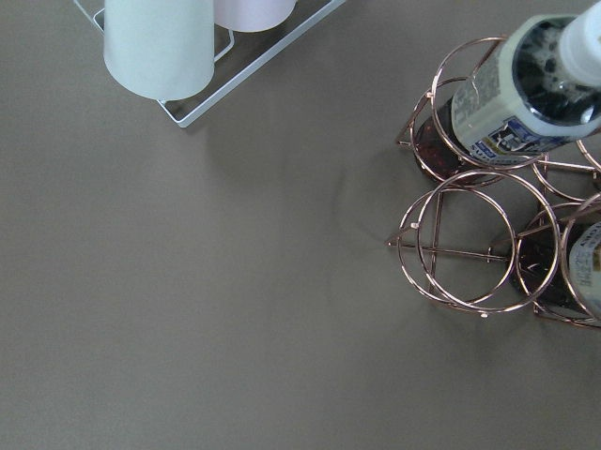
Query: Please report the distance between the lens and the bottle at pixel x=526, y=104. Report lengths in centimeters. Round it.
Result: Approx. 20 cm
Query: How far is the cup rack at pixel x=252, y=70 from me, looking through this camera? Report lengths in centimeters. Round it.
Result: Approx. 39 cm
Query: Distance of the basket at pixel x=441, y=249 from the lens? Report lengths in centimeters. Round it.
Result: Approx. 37 cm
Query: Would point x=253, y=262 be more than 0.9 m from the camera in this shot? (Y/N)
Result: N
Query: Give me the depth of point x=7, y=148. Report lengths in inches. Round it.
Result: Approx. 15 in
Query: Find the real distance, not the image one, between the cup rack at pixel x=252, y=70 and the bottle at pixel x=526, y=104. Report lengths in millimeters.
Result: Approx. 254 mm
